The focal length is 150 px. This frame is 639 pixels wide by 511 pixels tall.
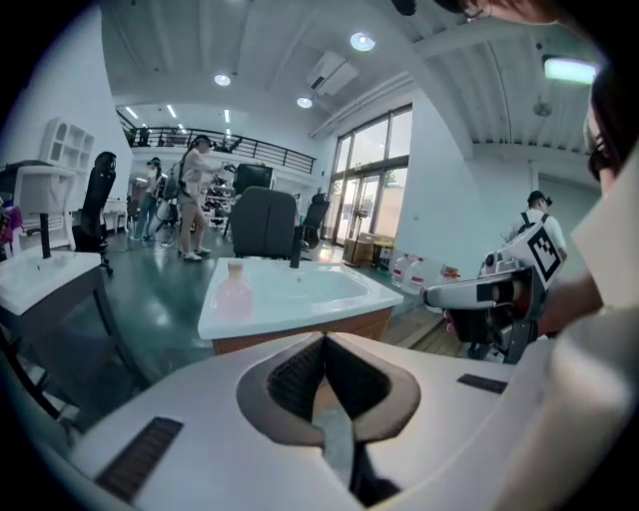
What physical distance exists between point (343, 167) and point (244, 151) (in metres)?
3.674

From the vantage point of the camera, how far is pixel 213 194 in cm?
494.3

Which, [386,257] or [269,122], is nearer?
[386,257]

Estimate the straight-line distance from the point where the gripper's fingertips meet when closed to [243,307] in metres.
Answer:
0.247

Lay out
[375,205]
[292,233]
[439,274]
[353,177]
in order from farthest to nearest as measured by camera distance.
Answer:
1. [353,177]
2. [375,205]
3. [439,274]
4. [292,233]

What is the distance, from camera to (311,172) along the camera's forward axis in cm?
571.4

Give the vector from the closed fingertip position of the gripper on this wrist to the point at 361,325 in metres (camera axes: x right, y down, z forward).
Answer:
(0.126, 0.171, 0.354)

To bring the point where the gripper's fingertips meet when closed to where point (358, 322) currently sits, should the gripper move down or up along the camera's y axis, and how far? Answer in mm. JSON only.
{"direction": "down", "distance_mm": 153}

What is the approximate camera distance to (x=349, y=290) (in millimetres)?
605

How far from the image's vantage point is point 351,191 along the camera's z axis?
14.887 feet

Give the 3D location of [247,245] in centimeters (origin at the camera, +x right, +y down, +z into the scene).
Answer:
(-46.3, -8.0, 88.9)

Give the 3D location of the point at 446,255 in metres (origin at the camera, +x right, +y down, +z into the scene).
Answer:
(2.147, -0.049, 2.155)

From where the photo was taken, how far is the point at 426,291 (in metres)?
0.156

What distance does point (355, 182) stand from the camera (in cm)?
436.9

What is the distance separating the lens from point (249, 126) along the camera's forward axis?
162.92 inches

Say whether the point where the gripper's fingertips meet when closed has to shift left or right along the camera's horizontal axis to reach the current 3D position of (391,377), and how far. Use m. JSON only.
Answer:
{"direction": "right", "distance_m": 0.023}

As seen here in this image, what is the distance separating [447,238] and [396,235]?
102.8 cm

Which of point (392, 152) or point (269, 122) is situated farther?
point (269, 122)

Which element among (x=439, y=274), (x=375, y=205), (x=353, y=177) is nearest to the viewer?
(x=439, y=274)

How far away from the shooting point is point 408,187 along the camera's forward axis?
2.710 meters

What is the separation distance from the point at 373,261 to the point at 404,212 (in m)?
1.243

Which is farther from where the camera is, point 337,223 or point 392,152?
point 337,223

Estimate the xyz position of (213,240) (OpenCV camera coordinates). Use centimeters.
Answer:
(-243.9, -40.3, 298.3)

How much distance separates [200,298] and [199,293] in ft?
0.292

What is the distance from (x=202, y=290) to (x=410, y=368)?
61.31 inches

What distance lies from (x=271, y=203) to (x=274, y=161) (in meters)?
5.538

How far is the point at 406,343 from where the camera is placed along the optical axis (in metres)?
1.063
